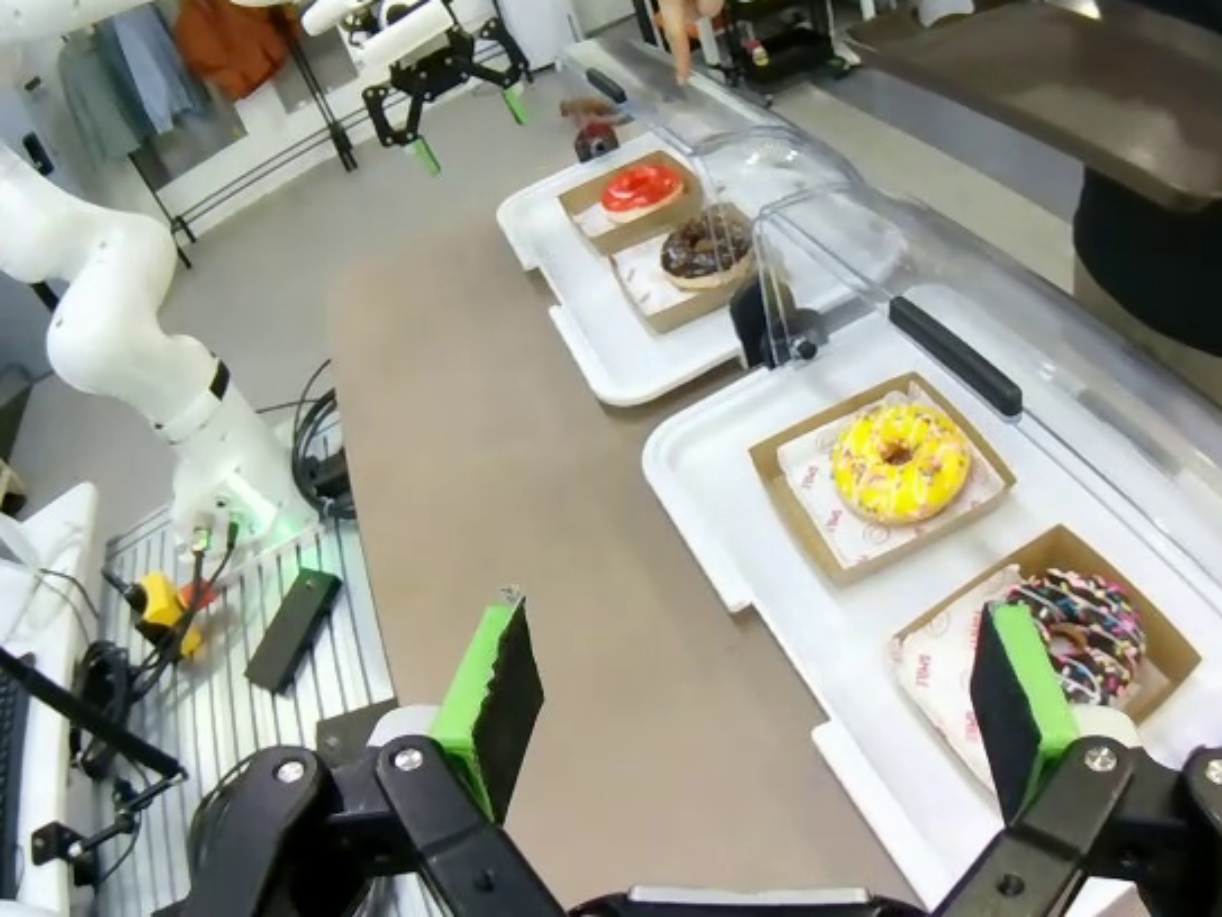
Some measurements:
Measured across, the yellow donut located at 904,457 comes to 0.094 m.
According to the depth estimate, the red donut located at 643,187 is 0.892 m from the camera.
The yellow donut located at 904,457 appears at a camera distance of 0.554 m.
